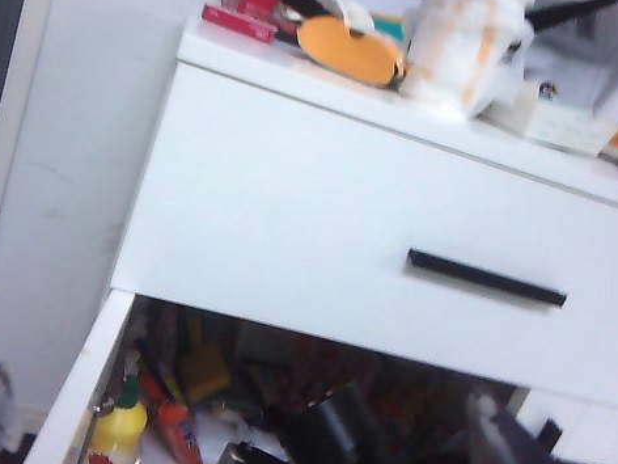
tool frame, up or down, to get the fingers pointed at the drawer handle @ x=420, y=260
down
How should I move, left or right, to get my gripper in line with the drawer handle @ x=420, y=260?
right
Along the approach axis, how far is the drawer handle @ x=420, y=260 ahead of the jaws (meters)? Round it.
0.32 meters
